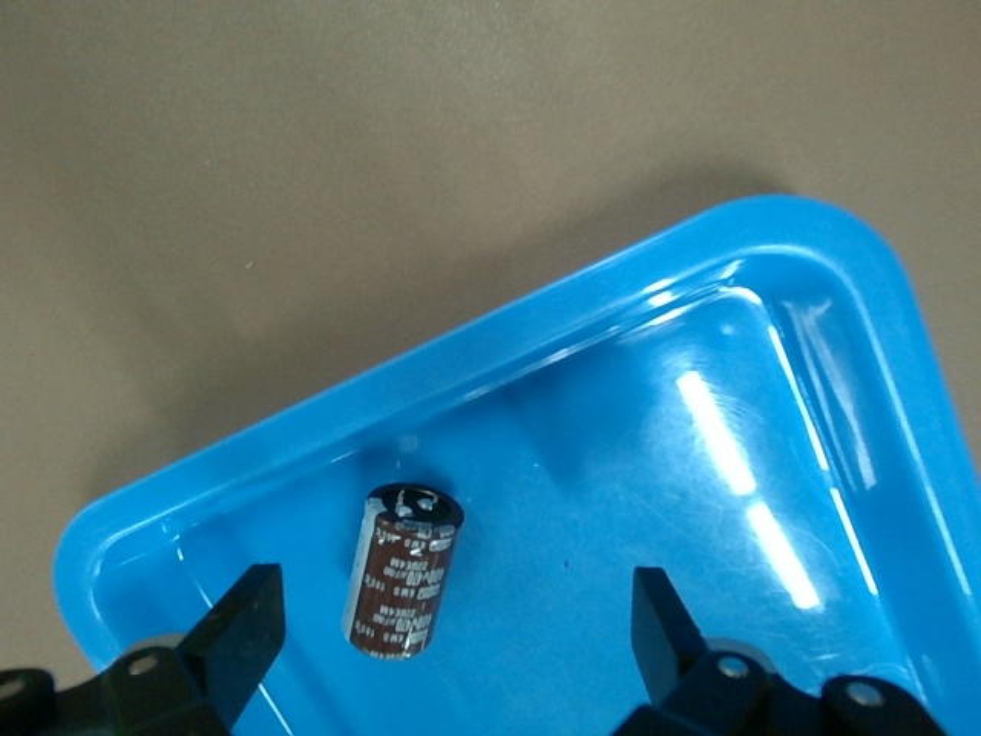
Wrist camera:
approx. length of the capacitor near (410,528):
5.2 cm
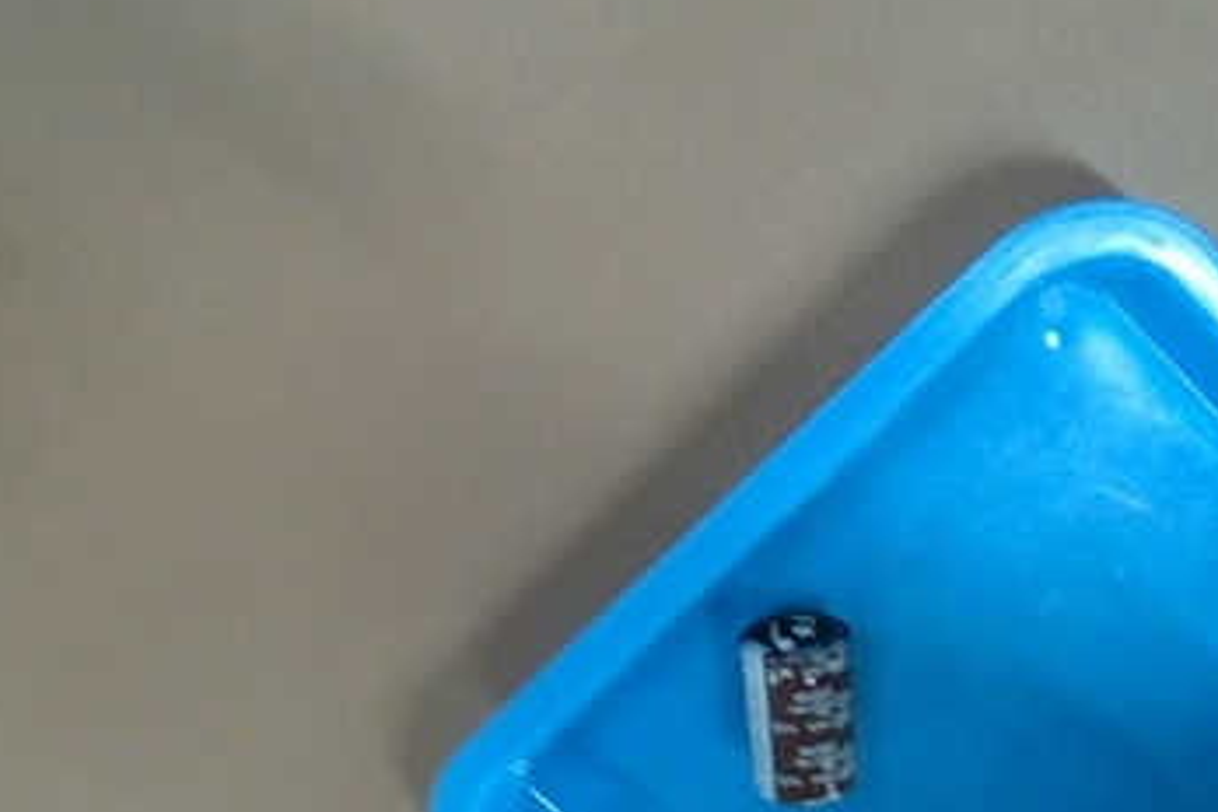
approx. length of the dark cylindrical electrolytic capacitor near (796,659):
5.1 cm
